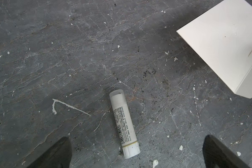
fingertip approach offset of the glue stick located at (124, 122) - 10cm
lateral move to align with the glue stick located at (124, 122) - Left: 2cm
